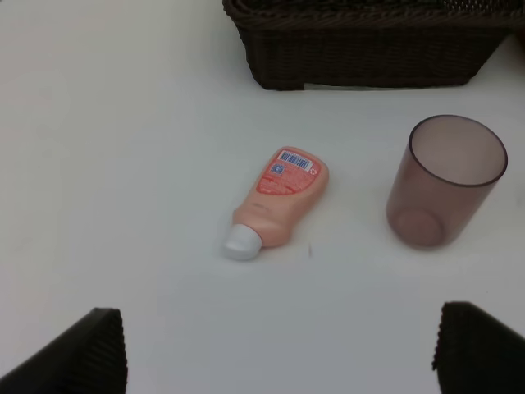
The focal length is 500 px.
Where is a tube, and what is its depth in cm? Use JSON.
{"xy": [279, 198], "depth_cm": 41.5}
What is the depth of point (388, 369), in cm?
36.4
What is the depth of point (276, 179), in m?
0.43
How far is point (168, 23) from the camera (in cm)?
60.5
